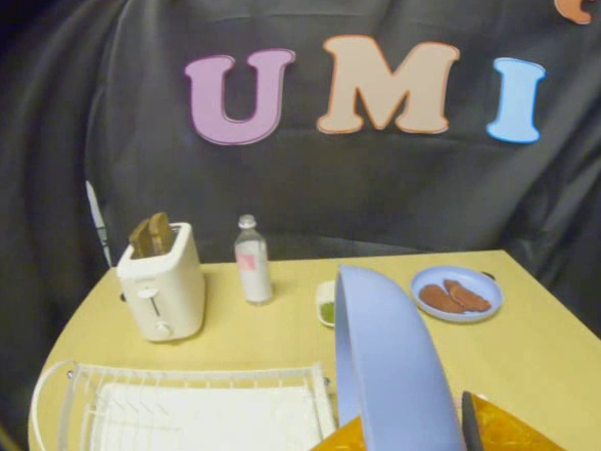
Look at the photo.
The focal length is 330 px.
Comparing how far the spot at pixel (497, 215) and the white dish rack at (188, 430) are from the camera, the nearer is the white dish rack at (188, 430).
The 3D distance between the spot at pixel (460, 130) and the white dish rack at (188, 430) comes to 41 inches.
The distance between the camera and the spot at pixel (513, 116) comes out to 32 inches.
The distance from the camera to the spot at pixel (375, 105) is 34 inches.
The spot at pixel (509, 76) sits 30 inches from the camera.
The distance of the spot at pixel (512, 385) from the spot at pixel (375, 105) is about 33 inches.
